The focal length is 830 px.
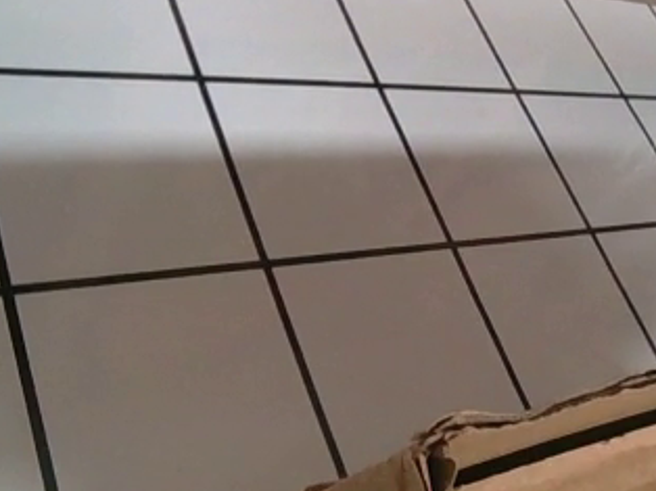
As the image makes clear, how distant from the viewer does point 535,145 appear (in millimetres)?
470

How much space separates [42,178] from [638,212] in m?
0.329

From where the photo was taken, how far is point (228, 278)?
0.335 metres

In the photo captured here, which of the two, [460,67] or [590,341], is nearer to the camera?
[590,341]

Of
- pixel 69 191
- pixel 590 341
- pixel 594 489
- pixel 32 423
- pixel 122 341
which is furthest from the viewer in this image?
pixel 590 341

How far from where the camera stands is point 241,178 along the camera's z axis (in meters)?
0.367

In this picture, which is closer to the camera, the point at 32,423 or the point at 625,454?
the point at 625,454

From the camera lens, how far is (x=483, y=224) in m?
0.415

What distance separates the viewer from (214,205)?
0.353 m

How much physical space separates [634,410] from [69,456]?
194 millimetres

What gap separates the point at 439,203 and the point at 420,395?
0.109 meters

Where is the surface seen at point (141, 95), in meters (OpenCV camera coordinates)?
(-0.080, -0.065, 0.369)

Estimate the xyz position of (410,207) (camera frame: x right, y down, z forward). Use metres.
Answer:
(0.041, -0.018, 0.400)

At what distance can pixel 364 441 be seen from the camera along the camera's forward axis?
319mm

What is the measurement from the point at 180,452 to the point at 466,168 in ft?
0.726

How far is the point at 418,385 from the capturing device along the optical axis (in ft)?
1.129

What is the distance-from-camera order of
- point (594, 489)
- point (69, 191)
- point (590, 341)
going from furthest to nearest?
point (590, 341) → point (69, 191) → point (594, 489)

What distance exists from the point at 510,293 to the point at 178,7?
212mm

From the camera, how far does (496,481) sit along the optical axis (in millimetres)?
120

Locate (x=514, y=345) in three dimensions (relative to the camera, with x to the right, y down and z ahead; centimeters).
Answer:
(8.7, 4.7, 37.9)

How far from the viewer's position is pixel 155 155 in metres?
0.354

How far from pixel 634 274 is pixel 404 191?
14.3 centimetres

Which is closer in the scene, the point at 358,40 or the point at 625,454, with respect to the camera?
the point at 625,454
